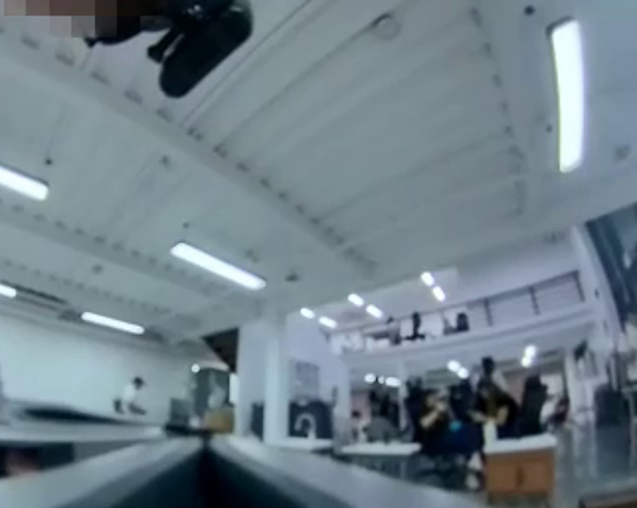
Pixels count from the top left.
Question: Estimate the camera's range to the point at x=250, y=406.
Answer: Around 168.6 in.

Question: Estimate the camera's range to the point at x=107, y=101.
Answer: Around 54.4 in.

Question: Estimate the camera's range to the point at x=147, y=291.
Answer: Around 161.7 in.

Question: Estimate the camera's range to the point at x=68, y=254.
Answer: Around 112.8 in.

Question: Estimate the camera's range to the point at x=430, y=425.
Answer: Around 127.1 in.

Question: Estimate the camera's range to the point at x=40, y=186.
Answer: Around 60.9 in.

